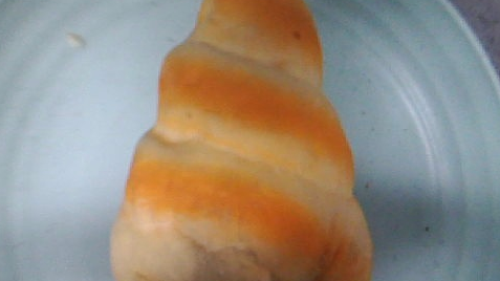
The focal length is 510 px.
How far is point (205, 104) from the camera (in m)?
0.118
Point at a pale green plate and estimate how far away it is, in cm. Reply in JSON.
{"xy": [33, 115], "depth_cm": 17.2}
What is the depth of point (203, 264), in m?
0.110
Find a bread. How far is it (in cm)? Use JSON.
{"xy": [242, 209], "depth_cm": 11.0}
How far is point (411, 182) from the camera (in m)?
0.203
